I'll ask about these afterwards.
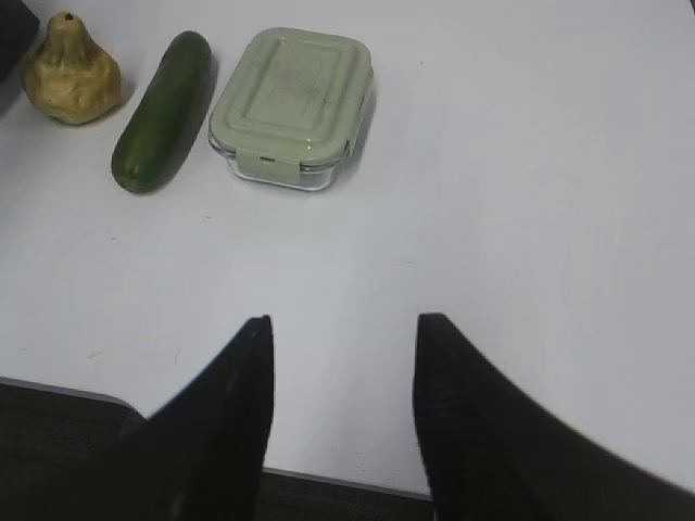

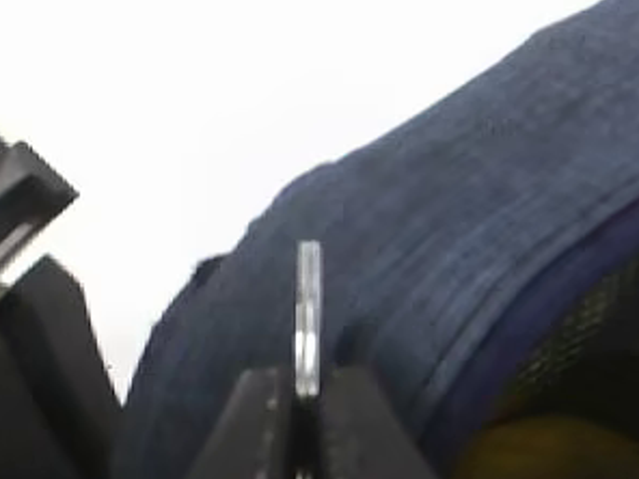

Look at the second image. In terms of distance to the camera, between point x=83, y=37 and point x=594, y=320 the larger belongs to point x=83, y=37.
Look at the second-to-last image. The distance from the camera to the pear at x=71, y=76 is 41.5 cm.
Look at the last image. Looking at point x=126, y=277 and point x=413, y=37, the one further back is point x=413, y=37.
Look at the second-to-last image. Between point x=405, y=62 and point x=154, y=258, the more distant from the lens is point x=405, y=62.
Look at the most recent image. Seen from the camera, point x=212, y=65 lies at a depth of 54.7 cm.
